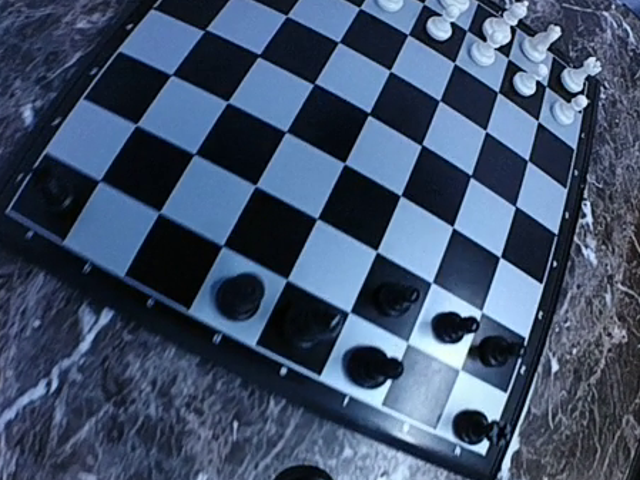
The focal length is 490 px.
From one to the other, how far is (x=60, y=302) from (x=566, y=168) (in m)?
0.29

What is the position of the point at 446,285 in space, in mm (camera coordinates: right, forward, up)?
(62, 232, -22)

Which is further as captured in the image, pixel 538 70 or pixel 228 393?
pixel 538 70

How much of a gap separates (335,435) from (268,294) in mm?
76

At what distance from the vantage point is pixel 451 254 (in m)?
0.24

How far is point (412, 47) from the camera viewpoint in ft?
0.86

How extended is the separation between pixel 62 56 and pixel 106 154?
0.08 meters

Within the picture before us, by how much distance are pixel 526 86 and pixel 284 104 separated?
0.500 ft

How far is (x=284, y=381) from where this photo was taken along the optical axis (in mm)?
202

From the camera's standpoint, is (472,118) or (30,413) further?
(472,118)

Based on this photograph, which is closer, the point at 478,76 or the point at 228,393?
the point at 228,393

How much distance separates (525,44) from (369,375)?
0.23 metres

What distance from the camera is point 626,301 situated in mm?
286

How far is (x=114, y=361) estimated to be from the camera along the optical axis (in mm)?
201

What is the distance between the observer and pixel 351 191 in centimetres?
23.0

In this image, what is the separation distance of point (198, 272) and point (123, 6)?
0.16m

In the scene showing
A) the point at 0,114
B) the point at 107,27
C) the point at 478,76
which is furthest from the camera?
the point at 478,76

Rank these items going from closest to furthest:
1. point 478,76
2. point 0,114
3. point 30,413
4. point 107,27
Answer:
1. point 30,413
2. point 0,114
3. point 107,27
4. point 478,76

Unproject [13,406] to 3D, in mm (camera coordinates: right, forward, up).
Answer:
(-139, 183, -75)

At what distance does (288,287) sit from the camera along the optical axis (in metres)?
0.21

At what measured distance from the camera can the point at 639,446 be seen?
26.5cm

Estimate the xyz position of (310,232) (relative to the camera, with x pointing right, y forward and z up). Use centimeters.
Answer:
(-0.4, 22.0, 0.3)

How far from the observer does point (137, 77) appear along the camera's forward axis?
21.7 cm
